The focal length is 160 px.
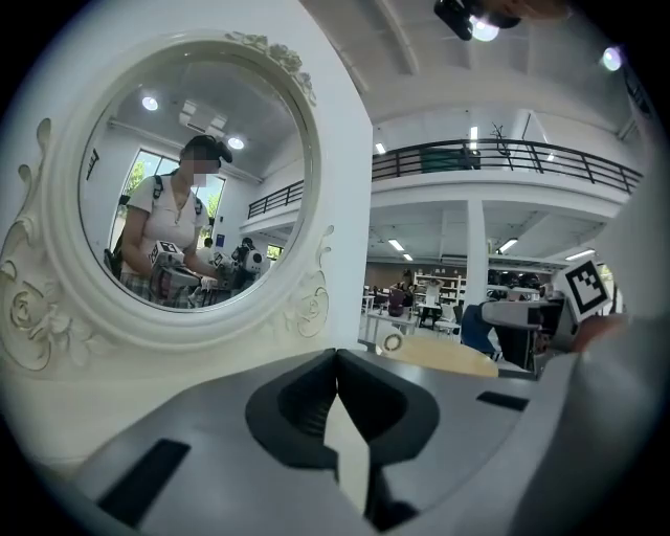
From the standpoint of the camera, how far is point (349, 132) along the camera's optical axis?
1.696ft

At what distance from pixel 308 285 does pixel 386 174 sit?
3.33 meters

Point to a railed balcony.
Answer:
(504, 157)

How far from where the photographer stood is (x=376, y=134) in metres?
3.32

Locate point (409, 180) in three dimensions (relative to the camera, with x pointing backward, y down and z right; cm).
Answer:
(-232.1, -150.4, 129.0)

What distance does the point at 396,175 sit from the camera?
8.917 ft

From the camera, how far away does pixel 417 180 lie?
224.8 centimetres

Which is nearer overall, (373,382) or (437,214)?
(373,382)

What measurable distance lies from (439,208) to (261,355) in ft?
10.53

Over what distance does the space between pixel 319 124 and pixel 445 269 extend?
6201 mm

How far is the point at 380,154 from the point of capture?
294.3 centimetres

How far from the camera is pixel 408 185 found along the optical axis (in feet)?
7.63

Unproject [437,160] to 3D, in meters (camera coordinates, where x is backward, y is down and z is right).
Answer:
(-2.301, -2.038, 1.939)

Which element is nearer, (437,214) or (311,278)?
(311,278)

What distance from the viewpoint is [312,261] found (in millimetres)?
375

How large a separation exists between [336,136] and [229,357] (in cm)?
65.9

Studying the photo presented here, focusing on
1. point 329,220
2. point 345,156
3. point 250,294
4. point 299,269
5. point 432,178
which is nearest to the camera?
point 250,294

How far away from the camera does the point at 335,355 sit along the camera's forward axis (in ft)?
0.33
